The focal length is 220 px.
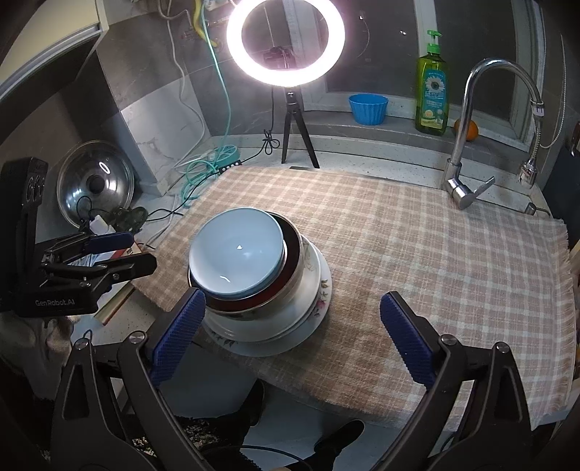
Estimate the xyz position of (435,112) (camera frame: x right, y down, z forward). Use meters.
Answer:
(0.358, -0.287, 0.411)

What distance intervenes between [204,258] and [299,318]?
127mm

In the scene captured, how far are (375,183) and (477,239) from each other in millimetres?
248

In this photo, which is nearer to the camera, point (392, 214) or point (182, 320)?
point (182, 320)

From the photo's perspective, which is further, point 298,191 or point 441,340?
point 298,191

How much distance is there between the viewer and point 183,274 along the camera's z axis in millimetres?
383

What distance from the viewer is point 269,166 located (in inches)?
24.75

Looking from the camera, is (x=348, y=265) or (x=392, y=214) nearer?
(x=348, y=265)

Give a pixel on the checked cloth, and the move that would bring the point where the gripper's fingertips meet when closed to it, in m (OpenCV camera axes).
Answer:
[417, 246], offset (0.207, -0.007, 0.198)

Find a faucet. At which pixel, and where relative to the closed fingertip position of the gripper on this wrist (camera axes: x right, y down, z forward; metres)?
[453,171], offset (0.326, -0.152, 0.224)

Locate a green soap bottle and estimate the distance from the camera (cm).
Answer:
(431, 94), 38.4 cm

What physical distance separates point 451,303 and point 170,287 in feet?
1.566

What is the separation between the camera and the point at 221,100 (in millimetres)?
645

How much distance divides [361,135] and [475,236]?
39.2cm

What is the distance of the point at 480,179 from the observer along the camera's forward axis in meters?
0.440

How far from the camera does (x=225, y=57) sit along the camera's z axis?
19.99 inches

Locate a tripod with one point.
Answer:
[292, 107]

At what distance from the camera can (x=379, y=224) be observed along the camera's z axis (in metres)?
0.373

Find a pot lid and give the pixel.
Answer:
(96, 184)

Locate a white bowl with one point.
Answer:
(309, 268)

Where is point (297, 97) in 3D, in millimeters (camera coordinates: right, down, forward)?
(15, -316, 473)

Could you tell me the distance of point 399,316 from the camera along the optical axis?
0.089 meters

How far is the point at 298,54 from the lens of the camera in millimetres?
515
